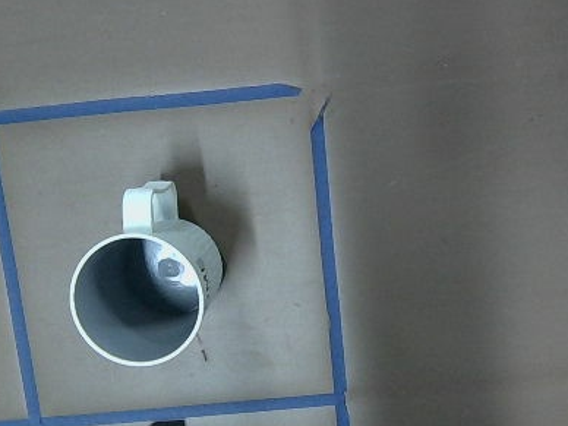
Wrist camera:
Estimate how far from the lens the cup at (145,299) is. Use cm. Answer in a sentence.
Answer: The cup at (145,299) lies at roughly 52.1cm from the camera.
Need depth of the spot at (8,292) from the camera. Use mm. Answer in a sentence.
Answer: Along the camera's viewing axis, the spot at (8,292) is 532mm out.
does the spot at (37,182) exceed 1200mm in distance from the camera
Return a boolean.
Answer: false
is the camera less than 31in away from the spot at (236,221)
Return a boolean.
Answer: true
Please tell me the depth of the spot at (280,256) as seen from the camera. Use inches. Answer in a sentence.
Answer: In camera coordinates, the spot at (280,256) has a depth of 20.2in.
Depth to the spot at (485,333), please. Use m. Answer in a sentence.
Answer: Along the camera's viewing axis, the spot at (485,333) is 0.509m out.
